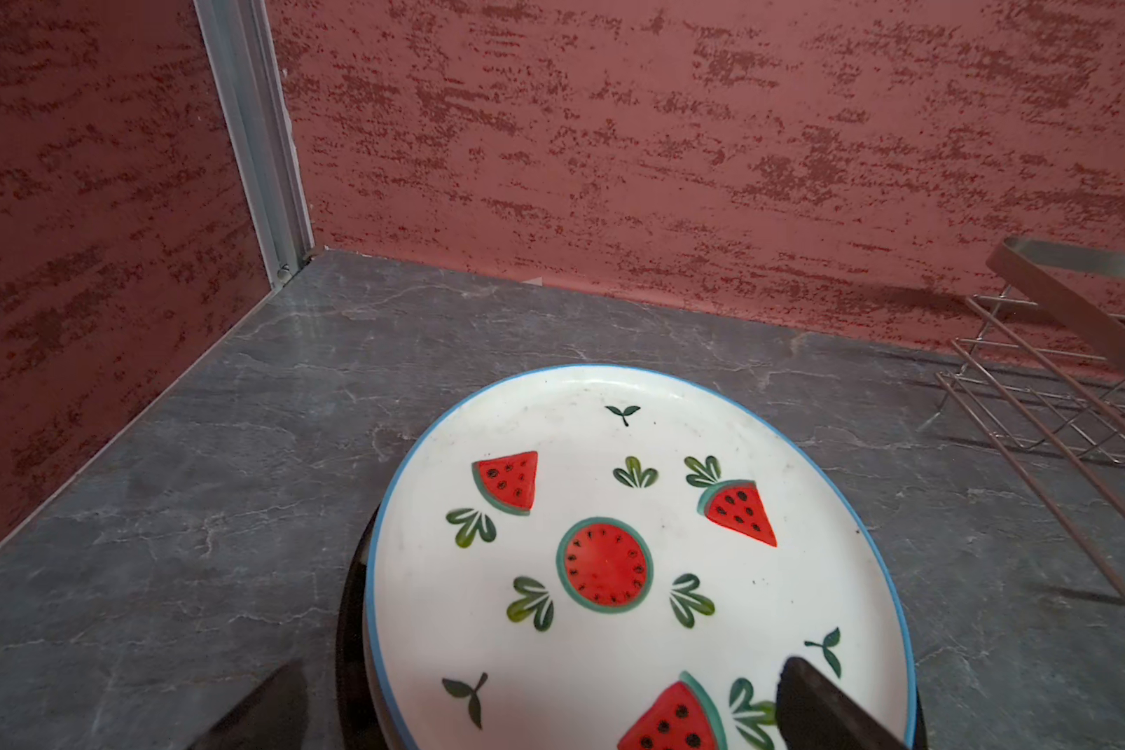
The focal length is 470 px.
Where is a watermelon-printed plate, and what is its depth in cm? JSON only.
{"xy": [614, 547], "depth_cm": 20.2}
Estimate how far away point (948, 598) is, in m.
0.240
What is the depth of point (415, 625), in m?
0.168
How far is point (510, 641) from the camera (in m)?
0.172
